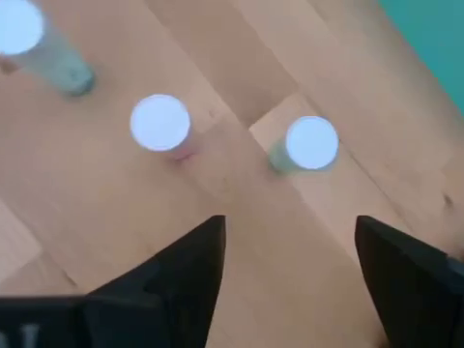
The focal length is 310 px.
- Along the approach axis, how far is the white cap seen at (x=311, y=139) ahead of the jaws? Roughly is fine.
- 2 inches from the fingertips.
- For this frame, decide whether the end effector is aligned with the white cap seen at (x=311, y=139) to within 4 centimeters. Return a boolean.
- True
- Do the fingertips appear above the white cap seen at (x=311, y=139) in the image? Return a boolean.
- False.
